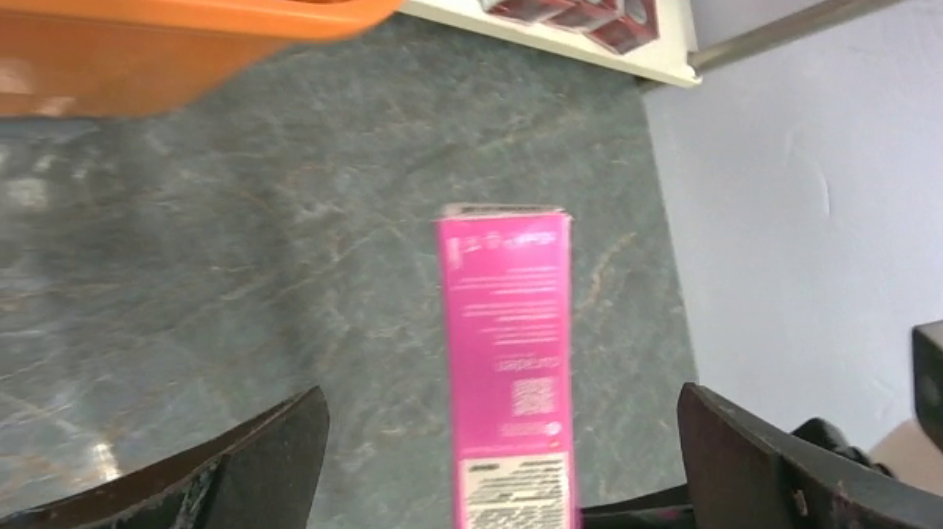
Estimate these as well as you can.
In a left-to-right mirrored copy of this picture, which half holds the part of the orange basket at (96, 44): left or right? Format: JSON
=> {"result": "right"}
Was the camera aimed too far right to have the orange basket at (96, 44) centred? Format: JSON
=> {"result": "yes"}
